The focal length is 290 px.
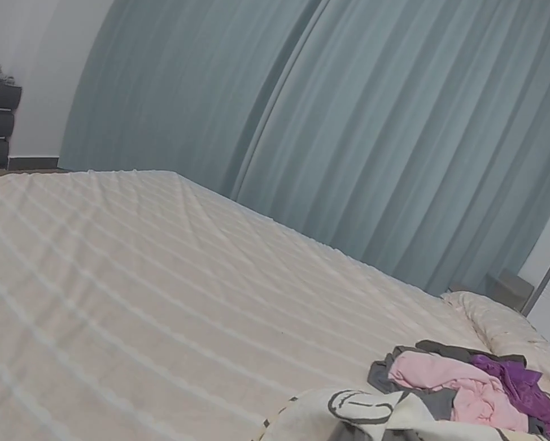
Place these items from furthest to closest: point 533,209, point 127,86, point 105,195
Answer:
point 127,86 → point 533,209 → point 105,195

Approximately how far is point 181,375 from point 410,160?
57.46 inches

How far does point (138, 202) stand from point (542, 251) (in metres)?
1.91

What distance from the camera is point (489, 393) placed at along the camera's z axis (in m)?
0.38

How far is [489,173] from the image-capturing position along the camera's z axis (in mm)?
1323

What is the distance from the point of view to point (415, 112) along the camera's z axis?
4.600 ft

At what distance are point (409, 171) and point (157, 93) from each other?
161.5 cm

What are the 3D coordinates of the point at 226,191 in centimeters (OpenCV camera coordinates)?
(-28.5, -16.9, 177.2)

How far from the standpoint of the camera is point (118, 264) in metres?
0.59

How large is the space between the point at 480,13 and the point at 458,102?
0.59 metres

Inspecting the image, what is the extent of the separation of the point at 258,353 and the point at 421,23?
1.77 metres

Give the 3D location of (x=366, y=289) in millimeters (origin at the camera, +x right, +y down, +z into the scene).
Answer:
(305, 232, 943)

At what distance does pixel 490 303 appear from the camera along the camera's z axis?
1.02 m

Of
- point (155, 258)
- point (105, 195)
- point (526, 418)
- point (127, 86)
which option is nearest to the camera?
point (526, 418)

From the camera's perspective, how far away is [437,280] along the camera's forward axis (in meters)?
1.50

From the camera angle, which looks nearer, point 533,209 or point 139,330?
point 139,330

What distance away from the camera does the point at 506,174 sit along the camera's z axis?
130.3 centimetres

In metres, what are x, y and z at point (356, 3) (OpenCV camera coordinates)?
(0.362, -1.236, 1.441)

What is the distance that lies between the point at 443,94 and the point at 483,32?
0.47m

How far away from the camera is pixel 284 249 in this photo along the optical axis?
1054 mm

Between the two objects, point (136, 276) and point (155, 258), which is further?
point (155, 258)

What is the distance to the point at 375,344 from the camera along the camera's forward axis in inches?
24.19

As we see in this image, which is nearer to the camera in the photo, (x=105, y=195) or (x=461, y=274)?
(x=105, y=195)
